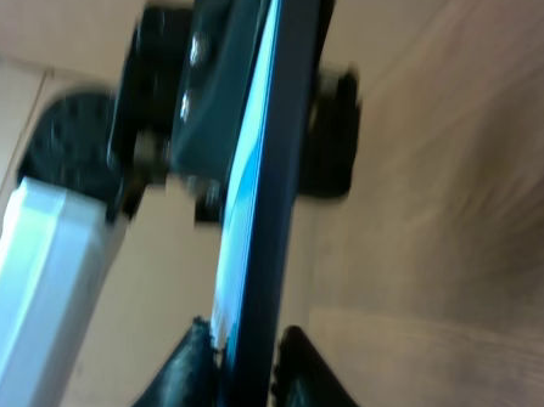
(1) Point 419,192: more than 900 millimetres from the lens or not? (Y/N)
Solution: N
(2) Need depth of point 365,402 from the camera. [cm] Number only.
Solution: 54.1
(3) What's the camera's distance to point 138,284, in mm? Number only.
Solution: 785
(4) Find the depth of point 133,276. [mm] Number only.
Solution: 786
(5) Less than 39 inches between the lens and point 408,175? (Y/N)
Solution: Y
